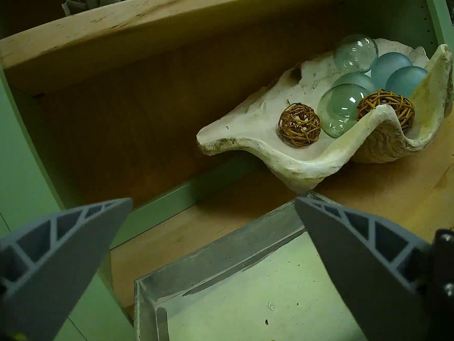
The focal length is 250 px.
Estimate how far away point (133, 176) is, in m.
0.533
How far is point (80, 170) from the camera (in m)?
0.493
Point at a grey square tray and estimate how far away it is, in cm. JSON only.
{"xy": [206, 303], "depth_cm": 28.8}
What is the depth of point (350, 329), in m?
0.193
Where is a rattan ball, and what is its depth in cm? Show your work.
Pixel: (298, 126)
Opposite edges: (279, 118), (319, 133)
Span in the image = √((319 - 279)² + (133 - 118)²) = 43 px
Physical span ≈ 7.6 cm
Depth = focal length · physical span / span in the image = 250 · 7.6 / 43 = 44.2 cm
